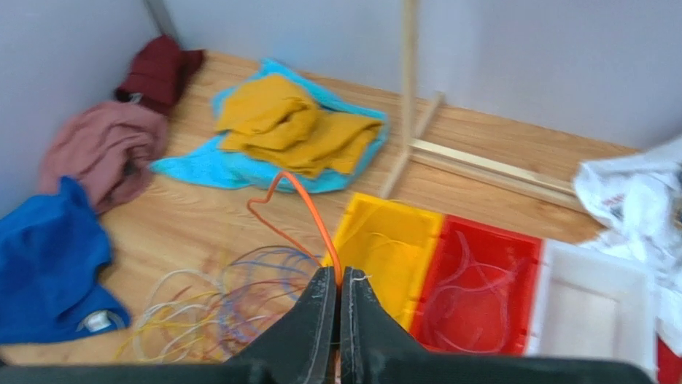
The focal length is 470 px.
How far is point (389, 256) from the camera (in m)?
0.651
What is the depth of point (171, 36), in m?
0.958
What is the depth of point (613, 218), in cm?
59.5
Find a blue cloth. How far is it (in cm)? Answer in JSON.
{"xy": [36, 258], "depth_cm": 67.4}
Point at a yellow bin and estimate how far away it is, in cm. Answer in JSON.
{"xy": [386, 236], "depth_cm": 66.3}
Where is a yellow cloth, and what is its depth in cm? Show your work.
Location: (308, 139)
Opposite edges: (284, 169), (308, 96)
Apparent span = √((308 - 284)² + (169 - 96)²) = 77 px
Real span ≈ 11.6 cm
Depth = focal length · real span / apparent span = 470 · 11.6 / 77 = 70.8 cm
